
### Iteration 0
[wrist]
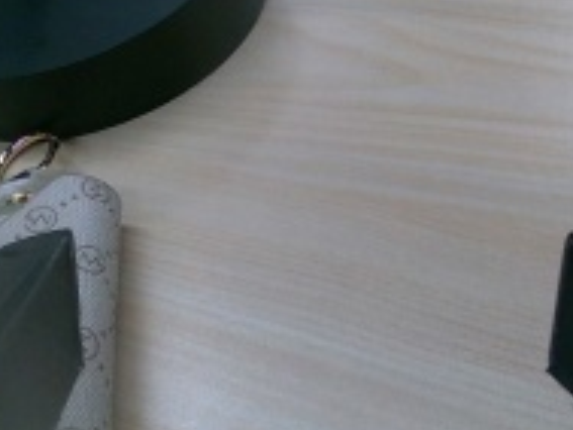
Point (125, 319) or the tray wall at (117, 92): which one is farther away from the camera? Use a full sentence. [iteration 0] Of point (125, 319) and the tray wall at (117, 92), the one with the larger depth is the tray wall at (117, 92).

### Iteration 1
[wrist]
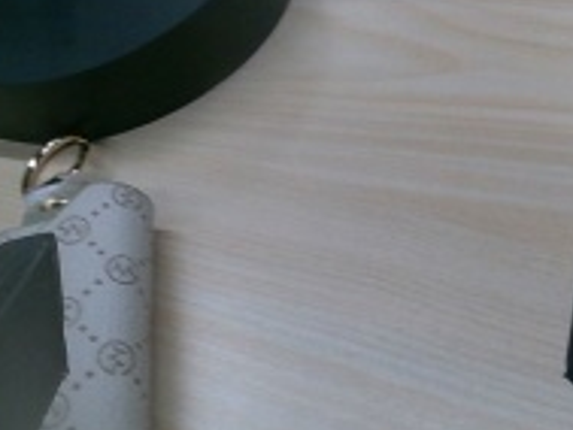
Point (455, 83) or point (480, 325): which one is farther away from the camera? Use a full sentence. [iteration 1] From the camera's viewpoint, the farther of point (455, 83) and point (480, 325) is point (455, 83).

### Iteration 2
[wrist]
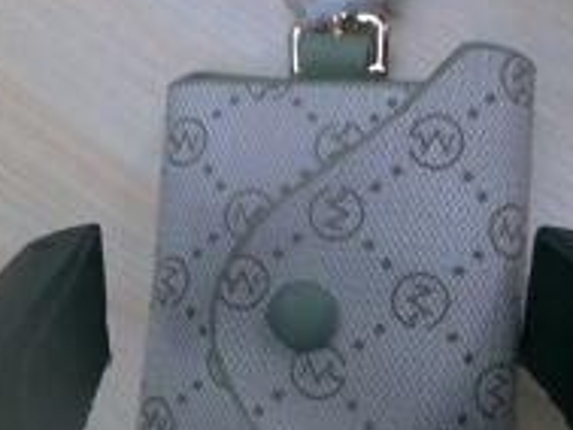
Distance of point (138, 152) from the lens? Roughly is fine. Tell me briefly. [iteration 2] The distance from the camera to point (138, 152) is 14 cm.
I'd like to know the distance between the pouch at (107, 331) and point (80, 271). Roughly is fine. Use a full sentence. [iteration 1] The distance separating the pouch at (107, 331) and point (80, 271) is roughly 2 cm.

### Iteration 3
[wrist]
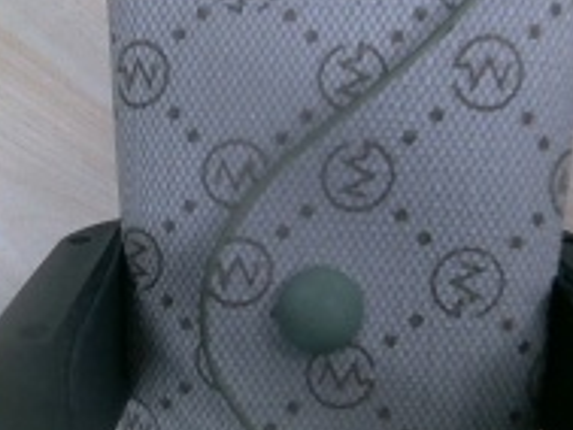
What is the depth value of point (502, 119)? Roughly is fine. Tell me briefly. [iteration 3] The camera depth at point (502, 119) is 7 cm.
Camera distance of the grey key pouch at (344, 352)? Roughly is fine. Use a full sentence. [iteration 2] The grey key pouch at (344, 352) is at a depth of 10 cm.
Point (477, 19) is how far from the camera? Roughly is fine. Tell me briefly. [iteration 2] From the lens, point (477, 19) is about 13 cm away.
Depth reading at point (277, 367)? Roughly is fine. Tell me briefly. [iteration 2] Point (277, 367) is at a depth of 10 cm.
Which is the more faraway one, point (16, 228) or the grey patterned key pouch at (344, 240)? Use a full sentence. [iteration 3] Measured from the camera, the farther of point (16, 228) and the grey patterned key pouch at (344, 240) is point (16, 228).
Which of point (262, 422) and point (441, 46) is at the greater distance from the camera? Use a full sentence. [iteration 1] Comparing point (441, 46) and point (262, 422), the more distant object is point (441, 46).
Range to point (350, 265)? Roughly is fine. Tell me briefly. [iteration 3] The distance between the lens and point (350, 265) is 7 cm.
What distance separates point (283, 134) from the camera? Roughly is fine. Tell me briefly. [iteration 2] Point (283, 134) appears at a camera distance of 11 cm.
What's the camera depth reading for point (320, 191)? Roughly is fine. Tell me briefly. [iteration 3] The distance from the camera to point (320, 191) is 7 cm.
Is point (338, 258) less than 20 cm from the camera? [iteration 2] Yes
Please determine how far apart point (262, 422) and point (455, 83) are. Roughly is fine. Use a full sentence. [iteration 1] The vector from point (262, 422) to point (455, 83) has a length of 12 cm.
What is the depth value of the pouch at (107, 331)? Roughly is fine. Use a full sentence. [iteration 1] The pouch at (107, 331) lies at roughly 15 cm from the camera.
